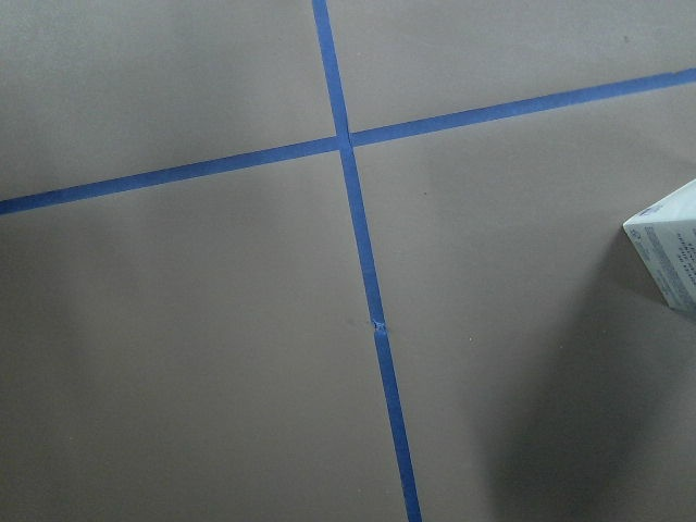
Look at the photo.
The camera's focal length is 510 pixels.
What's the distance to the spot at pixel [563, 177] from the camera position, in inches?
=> 13.9 in
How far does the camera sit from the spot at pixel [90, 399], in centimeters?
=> 36.6 cm
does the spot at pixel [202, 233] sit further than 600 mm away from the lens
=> No
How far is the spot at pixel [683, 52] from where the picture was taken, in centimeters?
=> 34.6 cm
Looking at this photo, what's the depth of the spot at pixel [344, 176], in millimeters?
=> 355 mm
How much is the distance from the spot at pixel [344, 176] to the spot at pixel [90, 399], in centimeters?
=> 24.3 cm
